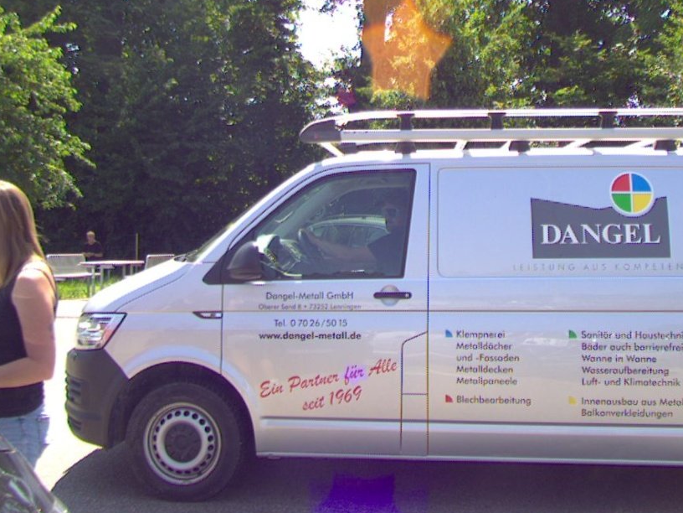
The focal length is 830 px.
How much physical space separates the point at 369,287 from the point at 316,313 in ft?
1.03

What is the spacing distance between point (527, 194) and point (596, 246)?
0.45 m

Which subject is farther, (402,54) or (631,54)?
(631,54)

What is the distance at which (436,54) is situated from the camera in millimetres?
18737

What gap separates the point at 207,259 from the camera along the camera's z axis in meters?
4.58

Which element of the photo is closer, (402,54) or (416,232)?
(416,232)

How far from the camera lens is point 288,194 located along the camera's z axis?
4.62m

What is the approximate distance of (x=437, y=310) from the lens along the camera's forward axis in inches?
175

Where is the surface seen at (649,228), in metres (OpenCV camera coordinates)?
(1.64, -0.15, 4.40)

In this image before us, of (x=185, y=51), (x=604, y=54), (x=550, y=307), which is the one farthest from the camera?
(x=185, y=51)

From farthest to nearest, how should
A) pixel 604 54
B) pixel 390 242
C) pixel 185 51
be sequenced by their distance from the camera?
pixel 185 51 > pixel 604 54 > pixel 390 242

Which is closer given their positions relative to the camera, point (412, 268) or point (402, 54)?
point (412, 268)

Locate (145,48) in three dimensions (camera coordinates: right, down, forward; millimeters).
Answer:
(-6412, -6540, 26976)

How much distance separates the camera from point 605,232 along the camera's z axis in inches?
175

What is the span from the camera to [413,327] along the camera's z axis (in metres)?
4.47

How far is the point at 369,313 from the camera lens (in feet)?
14.7

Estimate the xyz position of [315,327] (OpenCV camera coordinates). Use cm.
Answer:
(-14, 37, 451)

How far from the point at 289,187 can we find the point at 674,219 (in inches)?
81.6

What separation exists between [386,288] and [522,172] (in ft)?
3.19

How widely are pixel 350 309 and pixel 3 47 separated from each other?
17033 millimetres

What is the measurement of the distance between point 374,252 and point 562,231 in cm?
107

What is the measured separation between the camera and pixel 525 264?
447 centimetres

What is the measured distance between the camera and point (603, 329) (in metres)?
4.34
